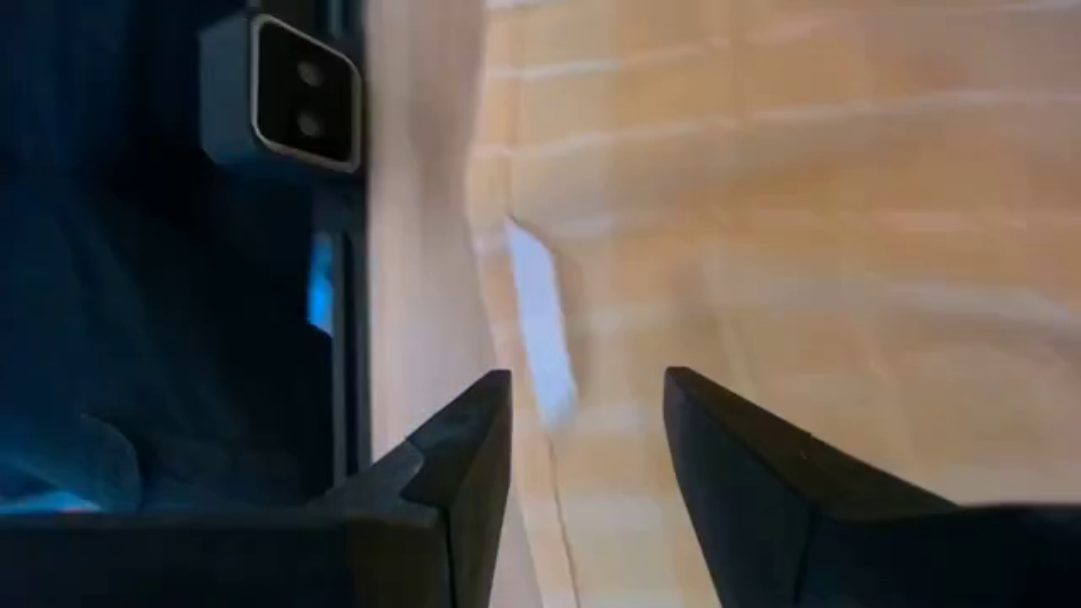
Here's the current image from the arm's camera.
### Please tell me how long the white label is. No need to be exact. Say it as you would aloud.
six centimetres

